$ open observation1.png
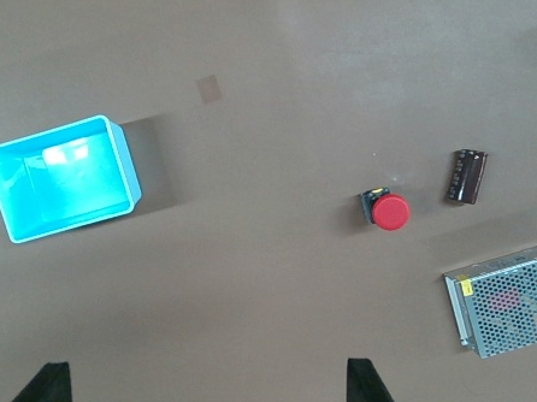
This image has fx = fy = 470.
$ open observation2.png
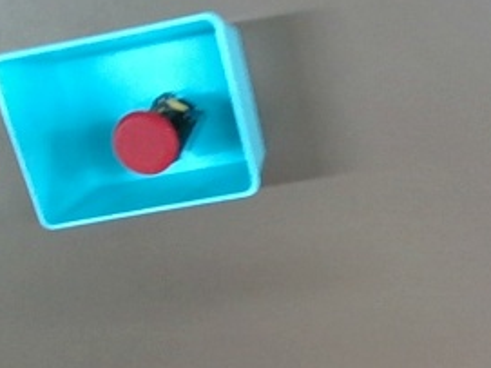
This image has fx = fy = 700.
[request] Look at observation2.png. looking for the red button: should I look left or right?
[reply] Left.
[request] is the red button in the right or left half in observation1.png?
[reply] Right.
